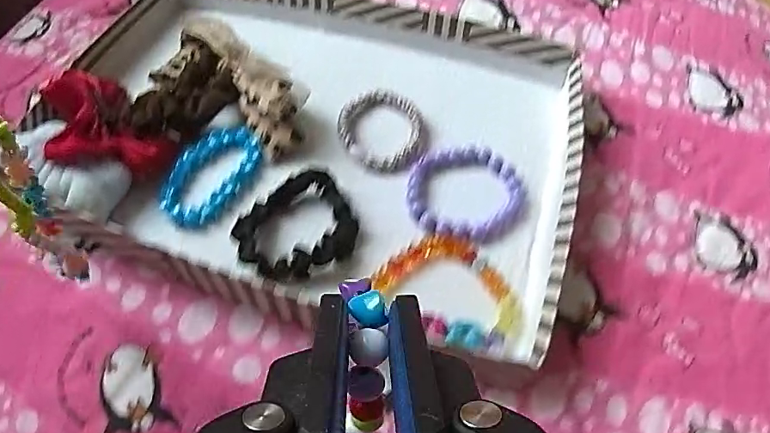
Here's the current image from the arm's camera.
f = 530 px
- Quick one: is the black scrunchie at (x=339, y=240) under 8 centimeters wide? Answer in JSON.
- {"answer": true}
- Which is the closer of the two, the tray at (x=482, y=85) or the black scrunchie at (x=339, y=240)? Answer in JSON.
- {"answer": "black scrunchie"}
